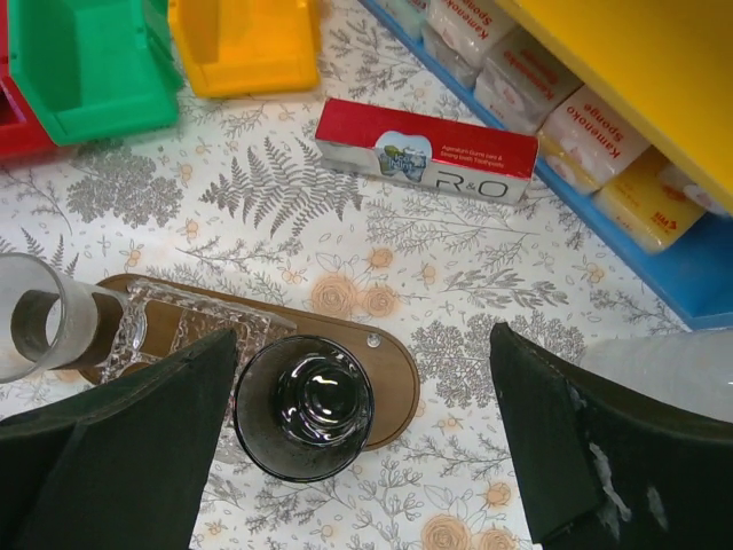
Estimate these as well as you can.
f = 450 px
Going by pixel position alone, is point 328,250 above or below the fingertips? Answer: In the image, point 328,250 is above the fingertips.
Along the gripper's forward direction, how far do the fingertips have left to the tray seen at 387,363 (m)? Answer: 0.101 m forward.
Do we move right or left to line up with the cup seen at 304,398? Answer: Hmm, left.
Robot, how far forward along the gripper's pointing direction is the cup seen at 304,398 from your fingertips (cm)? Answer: Approx. 5.3 cm.
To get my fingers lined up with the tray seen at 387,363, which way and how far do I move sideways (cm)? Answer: Something like 1.8 cm to the right.
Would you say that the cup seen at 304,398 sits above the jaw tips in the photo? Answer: No.
